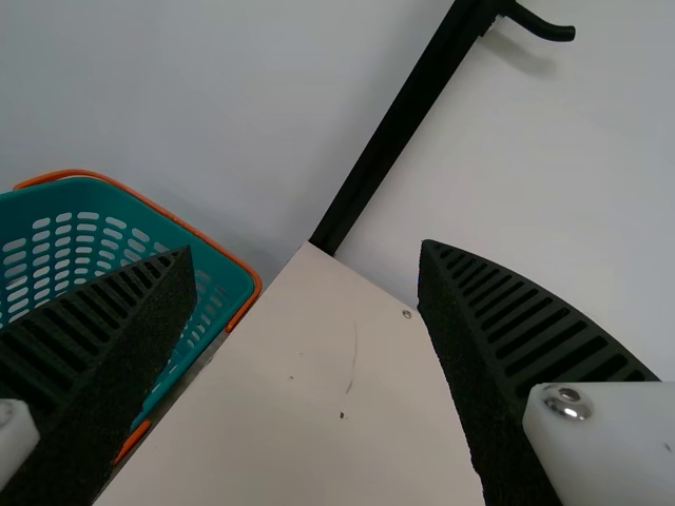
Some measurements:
Question: Not the pixel distance, the real one: how far is pixel (321, 257) from pixel (285, 109)?
Answer: The distance is about 21.1 cm.

Question: 110 cm — is the teal basket at (237, 277) closer than that to the camera? Write 1 for yes and 0 for no.
Answer: 1

Question: Guess how far pixel (570, 123) is from the lens.
Answer: Roughly 49.8 cm from the viewpoint.

Question: Determine the additional camera distance of pixel (317, 381) over pixel (565, 350).
Answer: Close to 32.3 cm.

